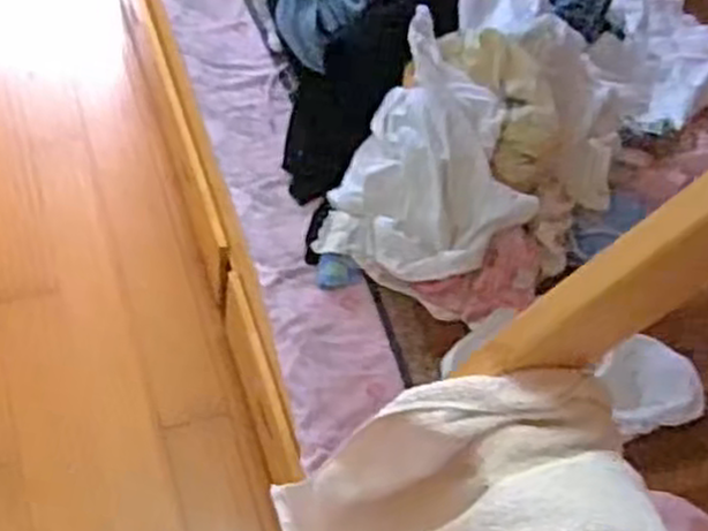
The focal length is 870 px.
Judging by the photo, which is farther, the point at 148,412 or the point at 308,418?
the point at 148,412

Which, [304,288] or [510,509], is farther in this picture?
[304,288]

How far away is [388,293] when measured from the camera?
138.9 cm

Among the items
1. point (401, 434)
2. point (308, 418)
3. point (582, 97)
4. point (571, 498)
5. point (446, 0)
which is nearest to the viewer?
point (571, 498)

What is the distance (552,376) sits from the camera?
580mm

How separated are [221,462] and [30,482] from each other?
0.323m

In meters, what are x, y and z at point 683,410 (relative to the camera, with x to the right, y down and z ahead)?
(0.454, 0.205, 1.268)

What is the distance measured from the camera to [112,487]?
53.35 inches

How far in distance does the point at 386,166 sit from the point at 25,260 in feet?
2.301

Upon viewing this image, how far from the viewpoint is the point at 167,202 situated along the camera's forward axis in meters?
1.684

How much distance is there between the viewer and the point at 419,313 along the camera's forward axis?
1373 mm

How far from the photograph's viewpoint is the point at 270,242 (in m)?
1.338

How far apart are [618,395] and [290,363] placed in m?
0.463

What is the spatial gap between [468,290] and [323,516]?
63.5 cm

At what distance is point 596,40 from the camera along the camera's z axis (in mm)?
1558

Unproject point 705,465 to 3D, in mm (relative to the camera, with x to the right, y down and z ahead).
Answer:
(565, 328, 1475)

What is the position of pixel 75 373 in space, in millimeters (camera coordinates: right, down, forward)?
(-477, 184, 1445)

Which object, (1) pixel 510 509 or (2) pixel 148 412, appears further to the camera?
(2) pixel 148 412

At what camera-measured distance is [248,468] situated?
1.491 meters

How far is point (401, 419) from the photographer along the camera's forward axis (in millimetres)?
619

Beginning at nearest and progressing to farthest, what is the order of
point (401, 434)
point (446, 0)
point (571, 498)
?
point (571, 498)
point (401, 434)
point (446, 0)

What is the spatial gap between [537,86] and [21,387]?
0.947m

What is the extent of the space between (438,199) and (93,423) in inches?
26.00
